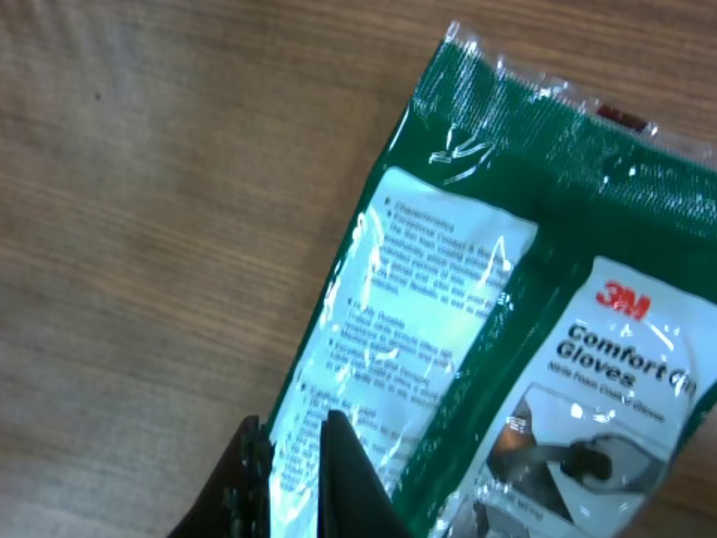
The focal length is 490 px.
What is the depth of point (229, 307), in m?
0.180
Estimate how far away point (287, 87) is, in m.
0.167
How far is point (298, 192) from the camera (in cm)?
17.2
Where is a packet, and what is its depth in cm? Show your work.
Location: (538, 329)
Endpoints: (334, 264), (688, 438)
Size in pixels = √((688 - 334)² + (438 - 264)²) = 394 px
Physical size ≈ 13.4 cm
Distance from the camera = focal length × physical size / size in pixels = 490 × 13.4 / 394 = 16.7 cm
